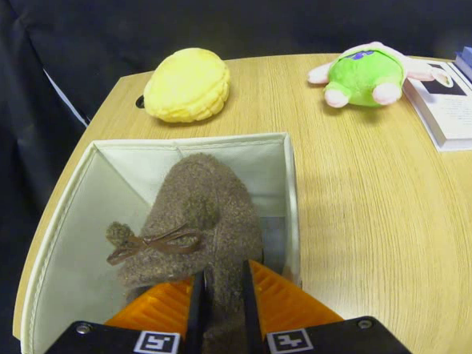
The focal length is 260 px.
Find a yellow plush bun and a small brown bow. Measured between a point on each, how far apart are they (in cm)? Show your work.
Yellow plush bun: pixel (188, 84), depth ~ 41.2 cm
Small brown bow: pixel (188, 248), depth ~ 13.8 cm
Difference across the image ~ 19.7 cm
Depth difference = 41.2 - 13.8 = 27.4 cm
Straight-line distance = sqrt(difference across the image**2 + depth difference**2) = sqrt(19.7**2 + 27.4**2) = 33.7 cm
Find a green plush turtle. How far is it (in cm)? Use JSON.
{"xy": [362, 76], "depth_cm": 34.9}
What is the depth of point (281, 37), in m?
0.61
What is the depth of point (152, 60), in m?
0.73
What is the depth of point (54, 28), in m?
0.62
